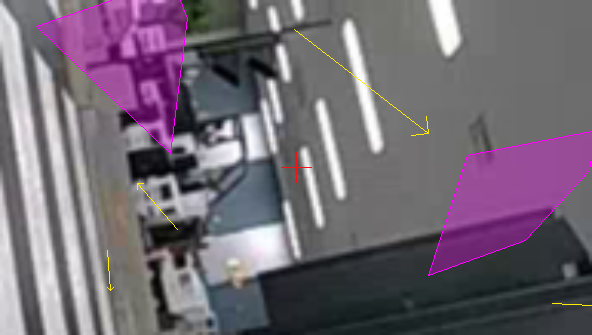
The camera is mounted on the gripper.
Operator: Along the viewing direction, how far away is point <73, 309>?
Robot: Approximately 479 centimetres
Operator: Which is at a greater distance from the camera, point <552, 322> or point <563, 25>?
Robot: Point <563, 25>
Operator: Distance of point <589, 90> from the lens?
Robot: Approximately 335 centimetres
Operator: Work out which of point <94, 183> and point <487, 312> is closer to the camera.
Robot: Point <487, 312>
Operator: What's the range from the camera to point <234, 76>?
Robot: Approximately 748 centimetres
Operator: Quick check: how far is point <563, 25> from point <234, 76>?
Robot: Approximately 437 centimetres
